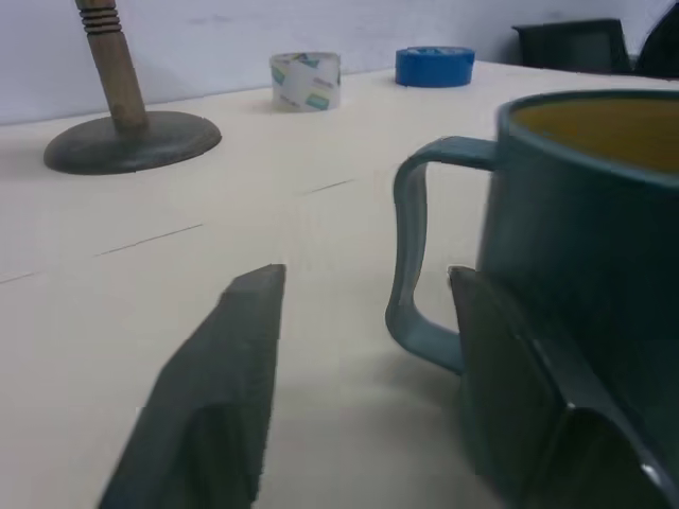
[request] Guess how far the loop handle @ (410, 255) is from the lens.
[reply] 131 mm.
[request] Out of point (527, 372) and point (330, 392), which is closer in?
[reply] Point (527, 372).
[request] point (564, 17) vs point (473, 81), which is further away
[reply] Point (564, 17).
[request] Along the viewing direction, how far away is point (598, 49)?
[reply] 851 mm.
